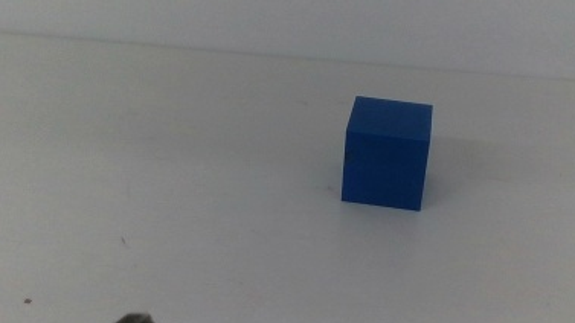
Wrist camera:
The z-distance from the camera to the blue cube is 42.1 cm.
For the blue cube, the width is 5.1 cm.
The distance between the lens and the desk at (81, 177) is 44.3 cm.
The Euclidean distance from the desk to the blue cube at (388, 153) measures 19.7 cm.
